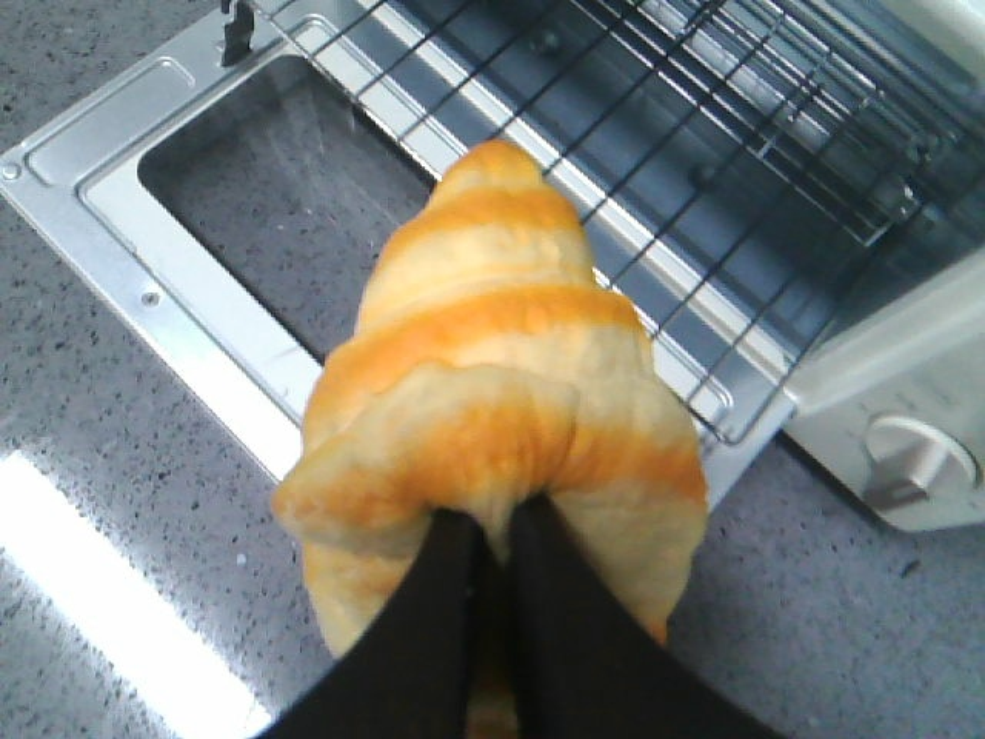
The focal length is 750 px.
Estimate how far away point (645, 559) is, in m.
0.128
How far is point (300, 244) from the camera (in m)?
0.338
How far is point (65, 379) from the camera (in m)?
0.303
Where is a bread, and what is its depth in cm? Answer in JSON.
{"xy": [494, 381], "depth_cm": 11.6}
